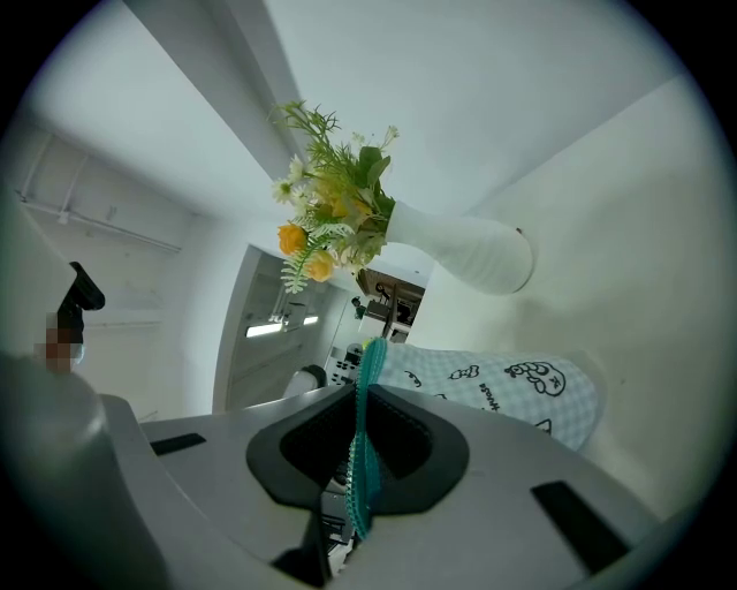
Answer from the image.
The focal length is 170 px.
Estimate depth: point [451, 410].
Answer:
6.9 centimetres
